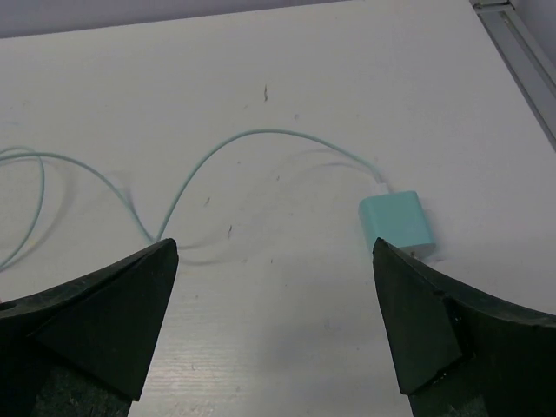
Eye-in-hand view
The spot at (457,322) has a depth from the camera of eight centimetres.
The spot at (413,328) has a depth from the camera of ten centimetres.
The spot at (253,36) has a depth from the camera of forty-one centimetres.
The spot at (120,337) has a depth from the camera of ten centimetres.
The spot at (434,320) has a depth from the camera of nine centimetres.
